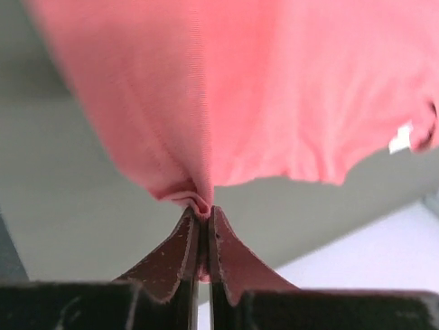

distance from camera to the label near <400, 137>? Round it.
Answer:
Looks like 38 centimeters.
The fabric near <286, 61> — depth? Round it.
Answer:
Roughly 22 centimeters.
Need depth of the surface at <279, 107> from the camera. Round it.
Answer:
It's roughly 24 centimeters from the lens.
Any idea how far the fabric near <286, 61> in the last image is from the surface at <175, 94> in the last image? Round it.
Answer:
Around 8 centimeters, point to point.
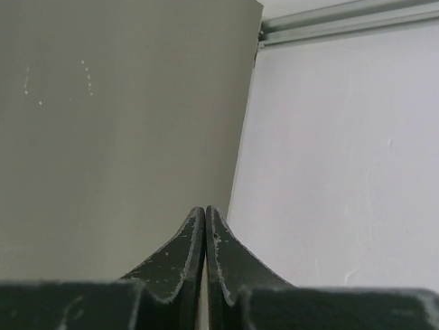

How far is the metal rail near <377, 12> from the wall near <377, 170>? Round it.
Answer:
Around 18 centimeters.
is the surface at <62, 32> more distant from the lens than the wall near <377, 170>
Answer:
No
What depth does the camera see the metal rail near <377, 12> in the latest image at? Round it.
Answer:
Its depth is about 39 centimeters.
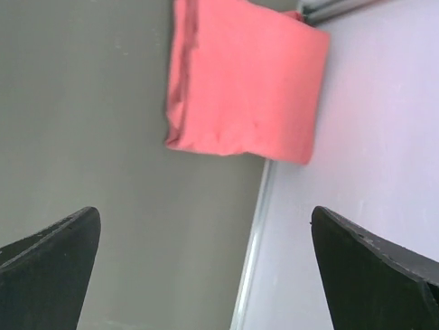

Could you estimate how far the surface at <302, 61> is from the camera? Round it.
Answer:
It's about 51 centimeters away.
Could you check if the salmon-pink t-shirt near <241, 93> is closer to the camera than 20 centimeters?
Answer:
No
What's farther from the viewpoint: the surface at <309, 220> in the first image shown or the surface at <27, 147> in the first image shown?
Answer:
Probably the surface at <309, 220> in the first image shown.
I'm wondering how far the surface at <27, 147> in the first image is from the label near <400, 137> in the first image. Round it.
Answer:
~36 centimeters
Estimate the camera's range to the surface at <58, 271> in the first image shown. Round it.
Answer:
About 26 centimeters from the camera.
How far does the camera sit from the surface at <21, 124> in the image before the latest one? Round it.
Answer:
The surface at <21, 124> in the image before the latest one sits about 26 centimeters away.
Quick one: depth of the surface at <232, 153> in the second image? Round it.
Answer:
Roughly 43 centimeters from the viewpoint.
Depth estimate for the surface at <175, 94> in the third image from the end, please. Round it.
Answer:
17 centimeters from the camera.
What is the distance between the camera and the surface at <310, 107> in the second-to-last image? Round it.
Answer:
About 45 centimeters.
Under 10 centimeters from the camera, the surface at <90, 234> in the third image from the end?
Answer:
No
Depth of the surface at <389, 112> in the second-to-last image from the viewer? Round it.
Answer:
It's about 39 centimeters away.
